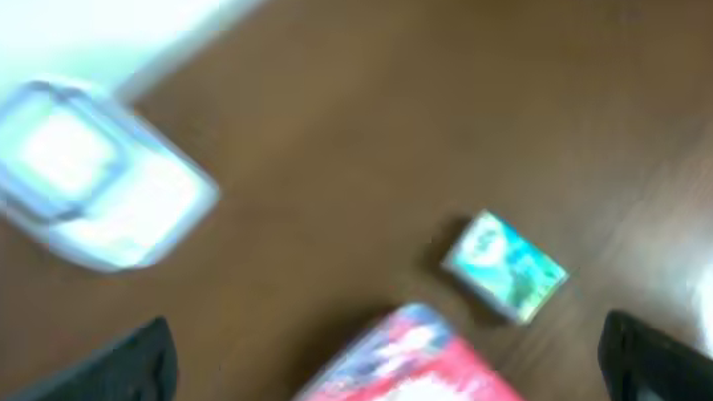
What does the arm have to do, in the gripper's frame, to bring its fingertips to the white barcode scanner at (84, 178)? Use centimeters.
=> 20.0 cm to the left, then 4.7 cm down, then 18.3 cm forward
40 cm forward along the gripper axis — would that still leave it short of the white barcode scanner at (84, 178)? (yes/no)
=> No
